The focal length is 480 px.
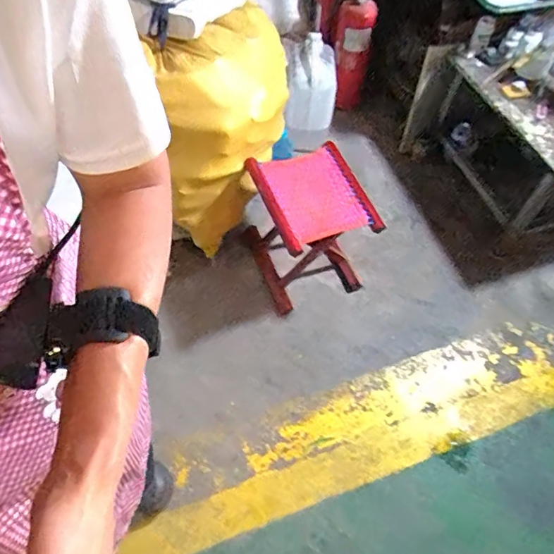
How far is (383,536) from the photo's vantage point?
1.07 metres

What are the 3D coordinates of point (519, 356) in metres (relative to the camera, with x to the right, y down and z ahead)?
(0.650, 0.215, 1.282)

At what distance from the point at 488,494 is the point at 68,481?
1141mm

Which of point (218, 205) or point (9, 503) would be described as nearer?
point (9, 503)

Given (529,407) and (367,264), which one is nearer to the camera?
(529,407)

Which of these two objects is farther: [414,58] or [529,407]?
[414,58]

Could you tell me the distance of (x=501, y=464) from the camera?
3.775 ft

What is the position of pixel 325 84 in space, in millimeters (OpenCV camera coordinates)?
(147, -585, 1451)

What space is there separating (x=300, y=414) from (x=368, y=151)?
934 mm

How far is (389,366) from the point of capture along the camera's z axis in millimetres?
1290

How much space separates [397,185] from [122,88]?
4.775 ft

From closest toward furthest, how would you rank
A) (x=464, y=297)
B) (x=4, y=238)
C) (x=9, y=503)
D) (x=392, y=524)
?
(x=4, y=238), (x=9, y=503), (x=392, y=524), (x=464, y=297)

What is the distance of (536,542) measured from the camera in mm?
1066

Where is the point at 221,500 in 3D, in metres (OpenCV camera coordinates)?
(-0.128, 0.516, 1.106)

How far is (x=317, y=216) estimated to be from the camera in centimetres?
121.3

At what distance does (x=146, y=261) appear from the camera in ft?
1.06

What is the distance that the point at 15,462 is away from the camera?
0.39 meters

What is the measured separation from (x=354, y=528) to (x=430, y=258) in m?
0.78

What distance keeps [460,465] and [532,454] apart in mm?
178

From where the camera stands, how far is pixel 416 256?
56.43 inches

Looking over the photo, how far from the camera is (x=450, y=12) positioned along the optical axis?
4.258ft

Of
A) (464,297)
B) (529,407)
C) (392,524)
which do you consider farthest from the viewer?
(464,297)

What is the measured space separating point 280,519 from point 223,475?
0.16 metres
